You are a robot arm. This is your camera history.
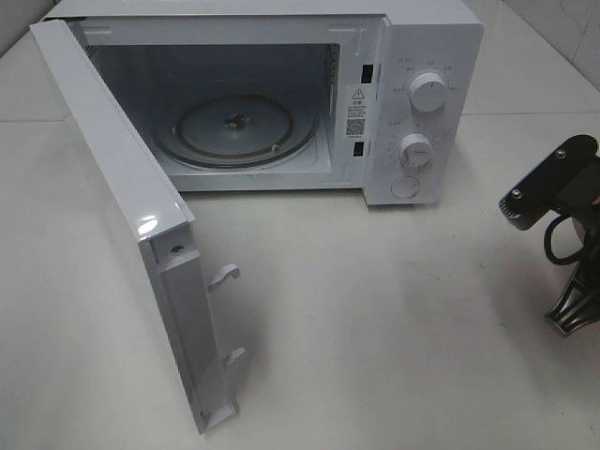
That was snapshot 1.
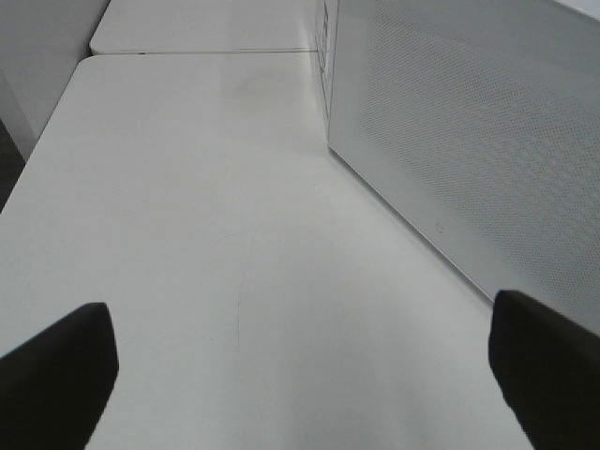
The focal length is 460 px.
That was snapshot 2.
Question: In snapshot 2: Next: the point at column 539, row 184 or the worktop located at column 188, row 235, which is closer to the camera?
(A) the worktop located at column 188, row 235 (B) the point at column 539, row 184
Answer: B

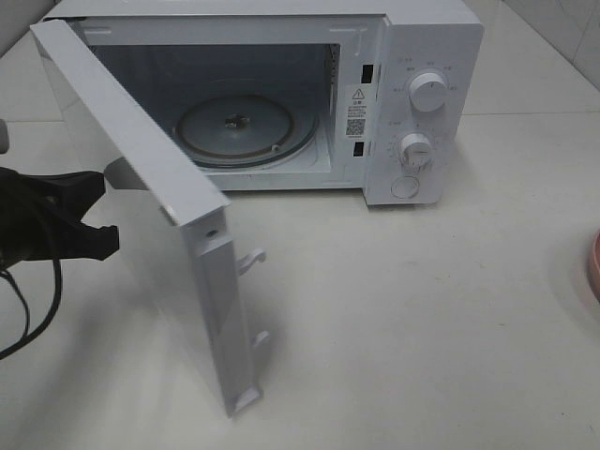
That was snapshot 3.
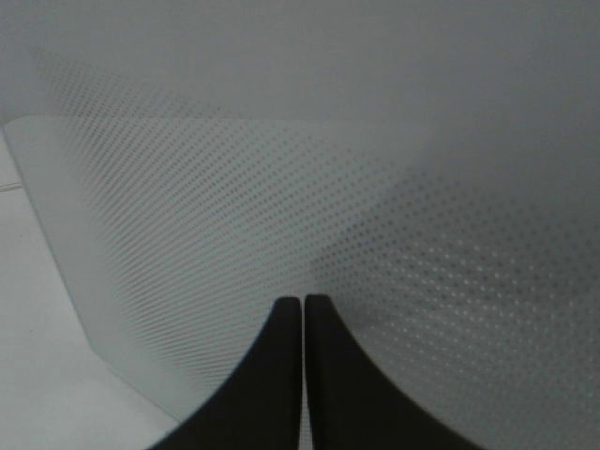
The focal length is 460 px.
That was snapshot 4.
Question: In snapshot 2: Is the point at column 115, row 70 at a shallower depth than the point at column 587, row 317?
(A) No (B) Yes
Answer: A

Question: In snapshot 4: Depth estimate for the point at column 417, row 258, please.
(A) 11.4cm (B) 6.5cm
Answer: A

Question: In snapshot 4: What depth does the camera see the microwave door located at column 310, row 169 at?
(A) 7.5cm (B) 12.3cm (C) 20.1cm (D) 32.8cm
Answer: B

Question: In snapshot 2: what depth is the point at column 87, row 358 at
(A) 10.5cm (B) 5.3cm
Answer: A

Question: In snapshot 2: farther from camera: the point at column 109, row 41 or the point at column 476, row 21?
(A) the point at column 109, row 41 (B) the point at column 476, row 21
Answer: A

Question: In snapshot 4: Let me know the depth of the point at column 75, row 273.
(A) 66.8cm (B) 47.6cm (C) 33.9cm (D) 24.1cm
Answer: D

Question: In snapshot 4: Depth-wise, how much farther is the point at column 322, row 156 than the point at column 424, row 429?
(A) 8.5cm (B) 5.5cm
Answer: B

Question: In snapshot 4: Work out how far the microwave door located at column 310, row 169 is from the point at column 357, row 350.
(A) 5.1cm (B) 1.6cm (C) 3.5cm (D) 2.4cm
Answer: A

